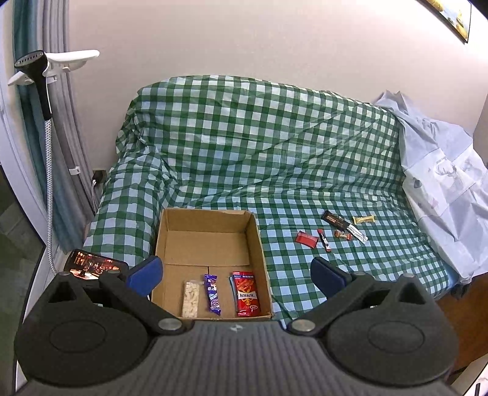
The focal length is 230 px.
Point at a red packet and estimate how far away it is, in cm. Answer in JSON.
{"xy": [246, 294], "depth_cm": 58.7}
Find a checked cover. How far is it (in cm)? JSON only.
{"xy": [244, 146], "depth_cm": 86.1}
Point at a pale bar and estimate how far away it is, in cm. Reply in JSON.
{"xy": [189, 298], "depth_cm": 54.1}
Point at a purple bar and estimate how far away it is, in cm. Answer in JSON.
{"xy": [213, 293], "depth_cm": 56.4}
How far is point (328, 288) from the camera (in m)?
0.11
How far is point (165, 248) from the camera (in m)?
0.67
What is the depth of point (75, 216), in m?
0.86
